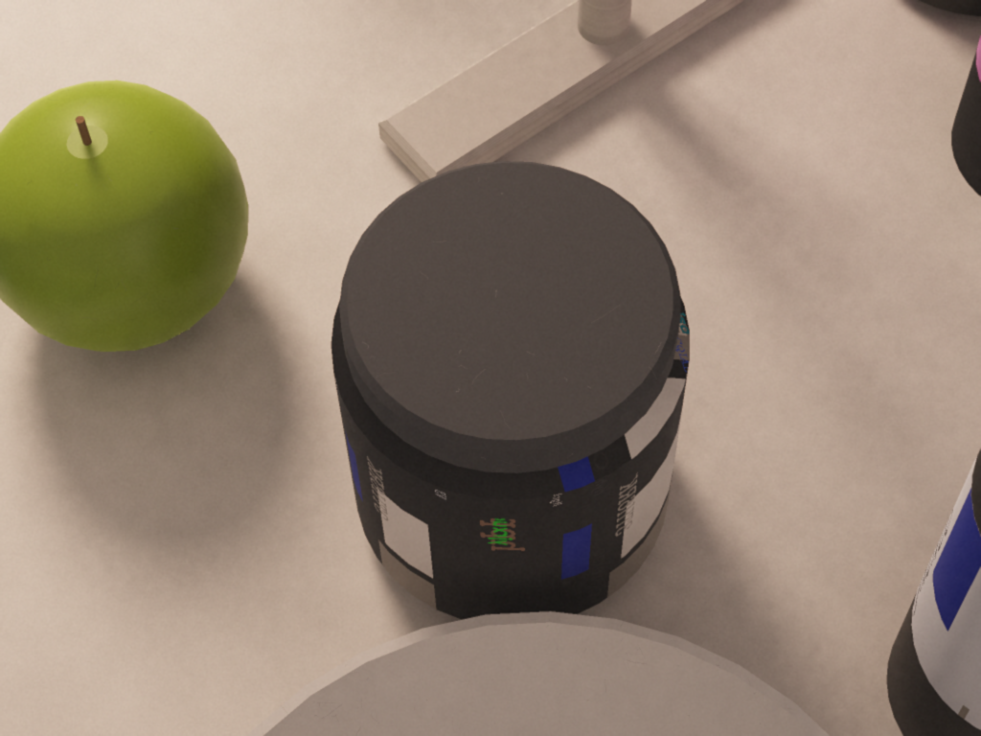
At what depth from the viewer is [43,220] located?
524 mm

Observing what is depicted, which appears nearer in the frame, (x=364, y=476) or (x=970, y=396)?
(x=364, y=476)

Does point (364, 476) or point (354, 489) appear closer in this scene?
point (364, 476)

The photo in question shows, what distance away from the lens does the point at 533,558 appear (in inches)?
19.25

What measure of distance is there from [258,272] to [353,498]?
3.31 inches

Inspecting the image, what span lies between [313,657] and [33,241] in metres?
0.138

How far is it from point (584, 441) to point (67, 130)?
0.182m

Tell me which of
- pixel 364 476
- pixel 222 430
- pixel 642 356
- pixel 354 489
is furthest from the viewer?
pixel 222 430

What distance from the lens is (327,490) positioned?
1.825 ft

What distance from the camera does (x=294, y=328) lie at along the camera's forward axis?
584mm

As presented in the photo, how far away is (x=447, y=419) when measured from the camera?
0.447 m

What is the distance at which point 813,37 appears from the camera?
0.636 m

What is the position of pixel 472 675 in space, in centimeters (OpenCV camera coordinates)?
(-0.5, 8.0, 49.9)

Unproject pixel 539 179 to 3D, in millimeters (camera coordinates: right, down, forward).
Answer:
(12, -47, 480)

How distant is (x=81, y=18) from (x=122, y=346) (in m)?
0.149

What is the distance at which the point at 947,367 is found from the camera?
0.573 meters

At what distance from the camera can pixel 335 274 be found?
59.3 centimetres
